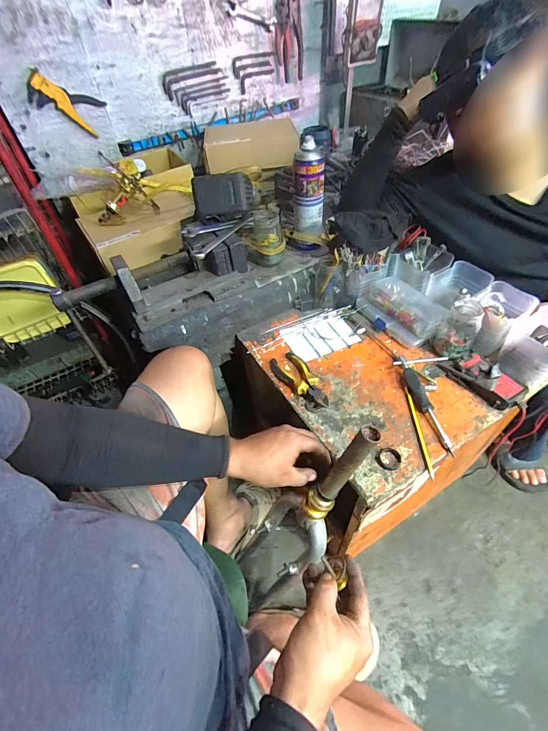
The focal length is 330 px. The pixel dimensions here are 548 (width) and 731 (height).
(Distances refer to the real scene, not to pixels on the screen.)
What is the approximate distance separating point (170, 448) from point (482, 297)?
62.9 centimetres

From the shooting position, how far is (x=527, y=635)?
0.723 m

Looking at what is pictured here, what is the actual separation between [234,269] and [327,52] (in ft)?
3.318

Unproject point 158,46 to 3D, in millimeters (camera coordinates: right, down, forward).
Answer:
(-305, -840, 869)

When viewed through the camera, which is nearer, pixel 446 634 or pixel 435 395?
pixel 435 395

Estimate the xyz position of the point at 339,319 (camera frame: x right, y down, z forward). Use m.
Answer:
(0.145, -0.103, 0.733)

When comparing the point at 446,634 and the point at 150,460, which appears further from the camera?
the point at 446,634

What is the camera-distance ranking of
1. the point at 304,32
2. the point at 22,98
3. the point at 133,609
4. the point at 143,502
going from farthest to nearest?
1. the point at 304,32
2. the point at 22,98
3. the point at 143,502
4. the point at 133,609

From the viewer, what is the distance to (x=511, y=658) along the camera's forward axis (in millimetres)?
702

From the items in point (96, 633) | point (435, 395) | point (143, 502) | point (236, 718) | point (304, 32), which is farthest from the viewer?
point (304, 32)

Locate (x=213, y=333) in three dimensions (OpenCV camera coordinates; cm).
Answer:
(-13.0, -6.8, 70.5)

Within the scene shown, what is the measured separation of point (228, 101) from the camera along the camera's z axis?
104.3cm

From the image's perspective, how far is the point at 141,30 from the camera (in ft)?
2.777

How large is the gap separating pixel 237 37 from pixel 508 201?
901 millimetres

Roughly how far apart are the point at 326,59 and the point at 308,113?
16.3 cm

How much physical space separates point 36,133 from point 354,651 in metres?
1.260

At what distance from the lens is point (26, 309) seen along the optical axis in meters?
0.891

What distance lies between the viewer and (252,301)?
71.8cm

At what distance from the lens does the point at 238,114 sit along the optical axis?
3.502 feet

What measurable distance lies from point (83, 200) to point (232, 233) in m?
0.419

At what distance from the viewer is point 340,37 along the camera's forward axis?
111.0 cm

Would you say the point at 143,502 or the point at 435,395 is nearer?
the point at 143,502

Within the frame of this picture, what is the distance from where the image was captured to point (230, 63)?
99.0 centimetres
